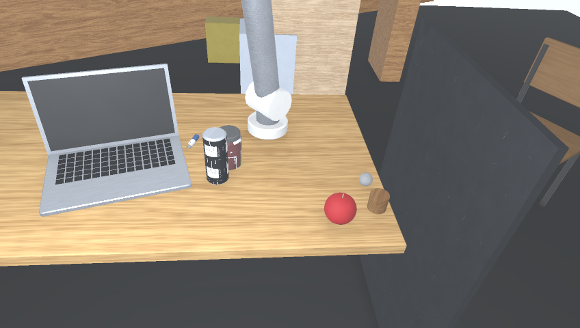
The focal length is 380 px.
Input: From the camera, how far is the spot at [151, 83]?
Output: 95.5 cm.
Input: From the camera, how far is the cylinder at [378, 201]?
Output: 84.2 cm.
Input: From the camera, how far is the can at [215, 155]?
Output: 85.0 cm.
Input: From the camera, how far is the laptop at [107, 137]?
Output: 97.1 cm.
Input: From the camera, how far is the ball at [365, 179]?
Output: 91.7 cm.
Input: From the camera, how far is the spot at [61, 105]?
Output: 90.4 cm.
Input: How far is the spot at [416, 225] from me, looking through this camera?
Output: 120.9 cm.
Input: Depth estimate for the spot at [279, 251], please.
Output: 77.9 cm.
